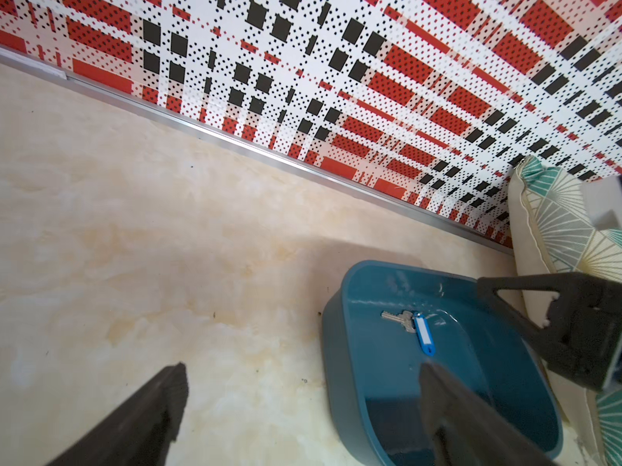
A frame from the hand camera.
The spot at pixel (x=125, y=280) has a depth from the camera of 22 centimetres.
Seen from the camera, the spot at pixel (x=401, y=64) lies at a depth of 35 centimetres.
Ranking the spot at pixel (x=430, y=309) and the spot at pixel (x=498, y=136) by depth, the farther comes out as the spot at pixel (x=498, y=136).
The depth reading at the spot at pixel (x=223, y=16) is 30 centimetres.
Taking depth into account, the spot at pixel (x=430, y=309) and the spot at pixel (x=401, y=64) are 30 centimetres apart.
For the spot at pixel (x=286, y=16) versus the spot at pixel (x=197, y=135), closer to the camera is the spot at pixel (x=286, y=16).
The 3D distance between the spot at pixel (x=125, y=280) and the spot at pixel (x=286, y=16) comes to 32 centimetres.
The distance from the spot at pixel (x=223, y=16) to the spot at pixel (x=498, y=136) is 44 centimetres.
